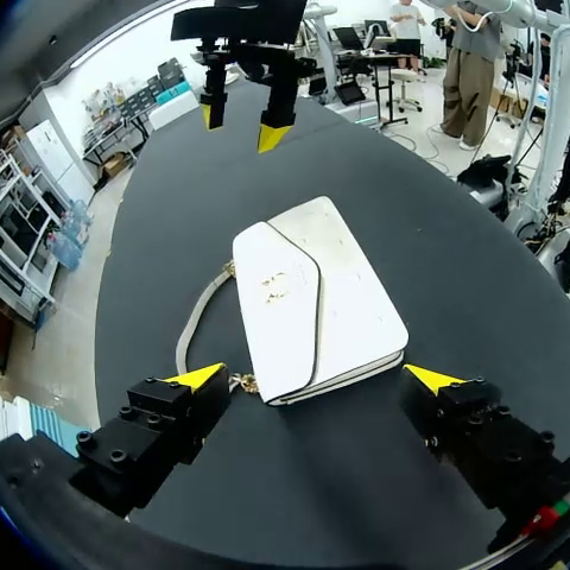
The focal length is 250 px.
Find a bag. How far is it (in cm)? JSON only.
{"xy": [315, 298], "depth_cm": 22.9}
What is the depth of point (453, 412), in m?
0.064
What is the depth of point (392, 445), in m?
0.192
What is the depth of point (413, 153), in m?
0.415
